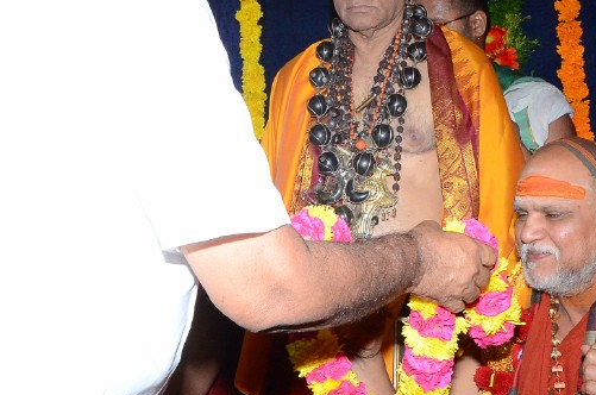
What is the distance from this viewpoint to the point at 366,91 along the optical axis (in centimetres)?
359

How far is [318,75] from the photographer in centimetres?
365

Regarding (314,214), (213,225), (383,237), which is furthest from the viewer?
(314,214)

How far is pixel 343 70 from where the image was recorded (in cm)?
365

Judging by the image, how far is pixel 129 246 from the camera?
1.37 m

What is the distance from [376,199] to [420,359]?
3.33 ft

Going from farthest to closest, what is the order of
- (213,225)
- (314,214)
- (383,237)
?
(314,214) → (383,237) → (213,225)

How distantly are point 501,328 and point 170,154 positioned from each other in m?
1.25

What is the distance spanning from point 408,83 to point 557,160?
1.02 metres

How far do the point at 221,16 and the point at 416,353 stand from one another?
354cm

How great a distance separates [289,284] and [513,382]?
4.49 feet

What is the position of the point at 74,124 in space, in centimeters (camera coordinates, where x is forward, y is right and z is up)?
(133, -30, 10)

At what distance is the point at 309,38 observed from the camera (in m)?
5.32

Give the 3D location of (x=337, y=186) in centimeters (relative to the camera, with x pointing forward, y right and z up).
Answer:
(343, 13, 4)

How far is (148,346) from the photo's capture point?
1.40 metres

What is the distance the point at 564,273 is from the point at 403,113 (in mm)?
1114

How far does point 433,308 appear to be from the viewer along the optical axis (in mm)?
2346

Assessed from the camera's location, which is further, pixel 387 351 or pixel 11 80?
pixel 387 351

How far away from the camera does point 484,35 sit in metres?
4.36

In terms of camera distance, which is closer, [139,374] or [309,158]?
[139,374]

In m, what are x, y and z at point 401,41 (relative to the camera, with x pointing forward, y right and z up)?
(3.58, 0.37, 0.56)

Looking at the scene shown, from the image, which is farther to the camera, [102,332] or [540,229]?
[540,229]

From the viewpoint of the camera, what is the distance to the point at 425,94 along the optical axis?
350cm
